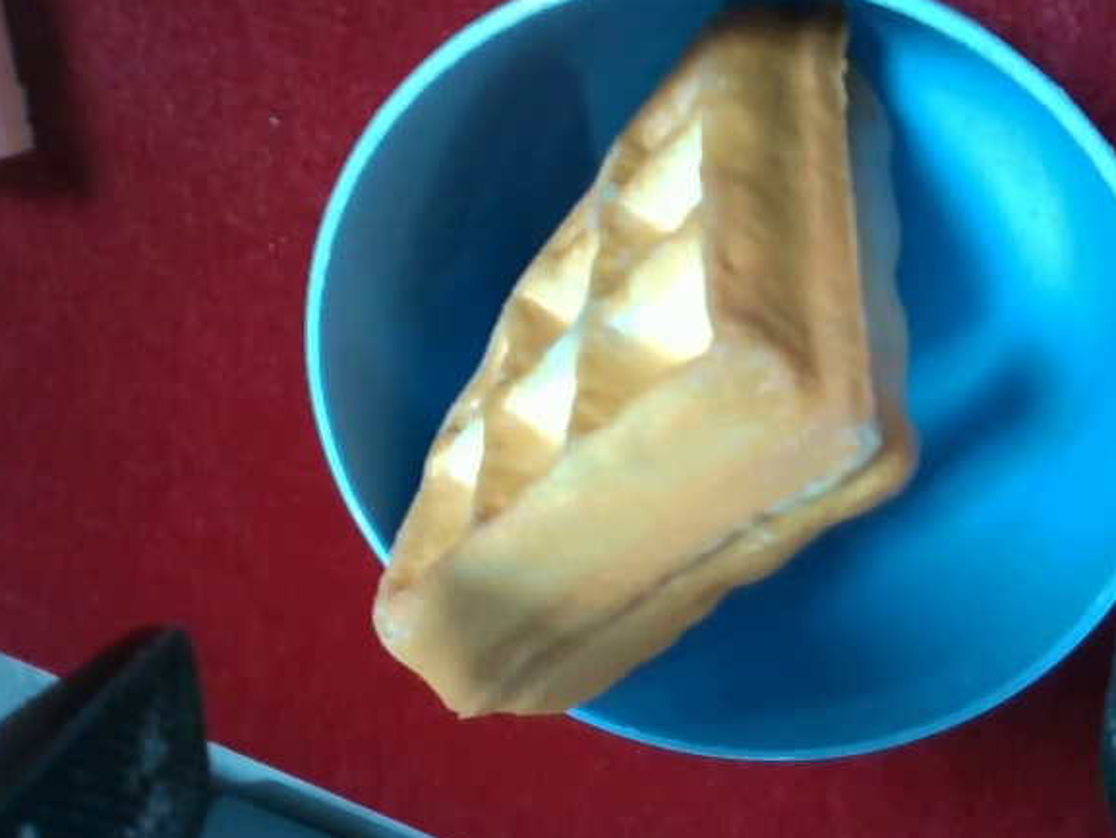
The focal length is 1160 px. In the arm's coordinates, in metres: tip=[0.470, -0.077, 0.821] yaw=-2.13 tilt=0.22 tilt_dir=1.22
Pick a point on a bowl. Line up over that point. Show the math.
Bowl: at (939, 602)
Where the gripper would land: (679, 597)
Offset right in the image ≈ 0.033 m
Offset up in the image ≈ -0.025 m
Image right, in the arm's axes = (cos(yaw), sin(yaw)) = (cos(-2.13), sin(-2.13)) = (-0.531, -0.848)
Image up, in the arm's axes = (-sin(yaw), cos(yaw)) = (0.848, -0.531)
Move = offset right × image right + offset up × image up = 0.033 × (-0.531, -0.848) + (-0.025) × (0.848, -0.531) = (-0.039, -0.015) m
New position = tip + move = (0.470, -0.077) + (-0.039, -0.015) = (0.431, -0.092) m
Distance to move = √((-0.039)² + (-0.015)²) = 0.042 m
Lined up before moving (within 0.02 m)? 0.042 ≥ 0.02, so no
